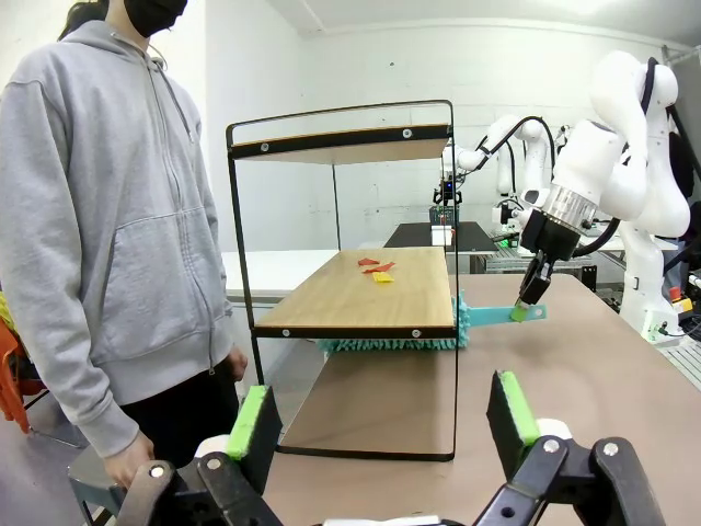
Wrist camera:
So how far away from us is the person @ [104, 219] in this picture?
424 mm
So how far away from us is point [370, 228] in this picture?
3799 mm
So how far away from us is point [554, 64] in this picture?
3176 mm
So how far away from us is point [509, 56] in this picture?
3241 mm
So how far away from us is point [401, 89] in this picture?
3483 mm
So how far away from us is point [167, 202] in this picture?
520 mm
